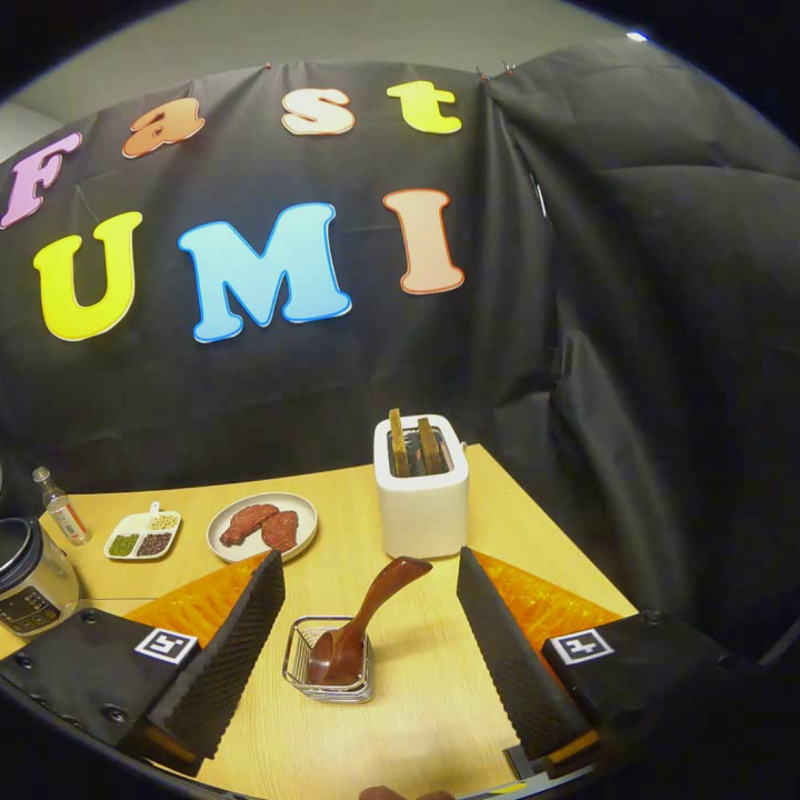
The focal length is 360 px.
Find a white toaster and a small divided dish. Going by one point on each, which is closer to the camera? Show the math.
White toaster: at (422, 483), depth ≈ 43.6 cm
Small divided dish: at (145, 537), depth ≈ 56.2 cm
Comparison: 43.6 < 56.2
Answer: white toaster
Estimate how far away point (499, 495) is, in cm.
62.3
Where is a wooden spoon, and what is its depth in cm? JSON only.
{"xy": [360, 623], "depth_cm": 28.0}
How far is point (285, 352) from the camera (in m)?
0.846
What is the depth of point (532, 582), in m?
0.105
